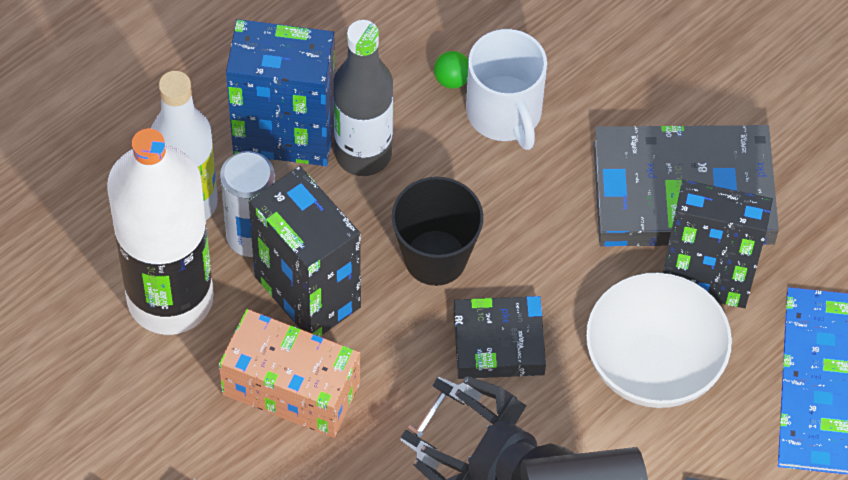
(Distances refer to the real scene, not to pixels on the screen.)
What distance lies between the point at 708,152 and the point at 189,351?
0.57 meters

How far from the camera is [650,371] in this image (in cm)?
274.5

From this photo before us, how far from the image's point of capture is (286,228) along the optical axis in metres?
2.63

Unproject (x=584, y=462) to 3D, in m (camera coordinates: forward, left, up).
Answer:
(2.377, -0.139, -0.193)

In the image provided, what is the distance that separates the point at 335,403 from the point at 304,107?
31.2 centimetres

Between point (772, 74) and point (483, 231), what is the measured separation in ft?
1.20

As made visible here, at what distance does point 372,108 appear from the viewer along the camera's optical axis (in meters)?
2.73

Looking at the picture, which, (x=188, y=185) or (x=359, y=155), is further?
(x=359, y=155)

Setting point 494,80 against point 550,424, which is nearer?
point 550,424

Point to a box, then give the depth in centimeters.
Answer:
(281, 91), 272.9 centimeters

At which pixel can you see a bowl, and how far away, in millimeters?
(658, 340), 2761 millimeters

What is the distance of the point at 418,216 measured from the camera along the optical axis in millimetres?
2787

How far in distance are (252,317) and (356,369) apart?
0.375 ft

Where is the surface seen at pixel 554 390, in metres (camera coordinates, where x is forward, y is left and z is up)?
(2.737, -0.131, -0.151)

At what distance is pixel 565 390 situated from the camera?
2737 millimetres

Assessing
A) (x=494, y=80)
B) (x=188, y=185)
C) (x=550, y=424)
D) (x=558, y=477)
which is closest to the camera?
(x=558, y=477)

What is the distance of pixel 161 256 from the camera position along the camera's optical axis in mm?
2609

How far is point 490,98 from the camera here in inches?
110.34

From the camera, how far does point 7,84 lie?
289.2cm
